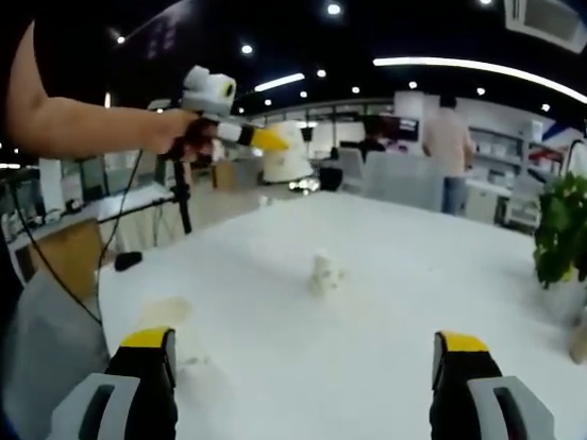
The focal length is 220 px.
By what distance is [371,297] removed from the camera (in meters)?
0.380

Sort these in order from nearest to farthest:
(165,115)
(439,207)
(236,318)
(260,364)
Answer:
(260,364)
(165,115)
(236,318)
(439,207)

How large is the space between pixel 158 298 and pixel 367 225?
0.658 metres

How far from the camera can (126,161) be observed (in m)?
5.053

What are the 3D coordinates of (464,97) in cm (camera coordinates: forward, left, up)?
(322.3, -357.9, 271.4)

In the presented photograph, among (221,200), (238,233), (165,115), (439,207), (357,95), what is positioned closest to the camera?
(165,115)

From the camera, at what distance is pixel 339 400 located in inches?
7.57

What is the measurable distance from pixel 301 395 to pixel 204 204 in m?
4.699

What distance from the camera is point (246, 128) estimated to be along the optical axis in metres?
0.275

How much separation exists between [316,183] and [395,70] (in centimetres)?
320.6

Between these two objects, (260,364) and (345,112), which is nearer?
(260,364)

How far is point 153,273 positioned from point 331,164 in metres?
4.517

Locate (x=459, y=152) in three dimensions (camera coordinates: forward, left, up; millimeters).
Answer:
(1692, -1613, 694)

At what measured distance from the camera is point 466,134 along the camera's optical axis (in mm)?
1639

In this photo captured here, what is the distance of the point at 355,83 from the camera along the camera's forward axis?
174.93 inches

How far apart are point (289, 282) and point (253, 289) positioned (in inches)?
2.94

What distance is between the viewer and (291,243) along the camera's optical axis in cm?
62.2

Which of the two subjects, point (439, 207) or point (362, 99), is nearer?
point (439, 207)

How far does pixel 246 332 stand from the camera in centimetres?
30.9

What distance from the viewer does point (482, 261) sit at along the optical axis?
1.482 feet

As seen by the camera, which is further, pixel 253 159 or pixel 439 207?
pixel 253 159

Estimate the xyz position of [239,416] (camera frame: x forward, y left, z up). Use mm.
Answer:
(173, 62, -215)

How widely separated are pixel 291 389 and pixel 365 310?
0.620ft
